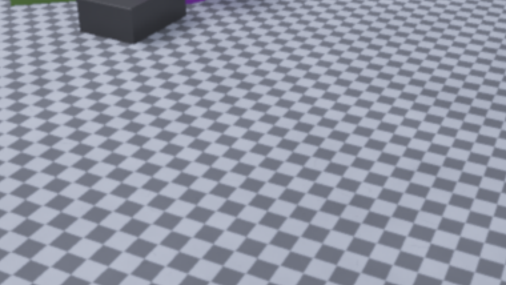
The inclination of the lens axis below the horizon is 31 deg.
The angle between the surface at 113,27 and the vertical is 0 deg.
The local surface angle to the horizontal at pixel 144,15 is 90 deg.
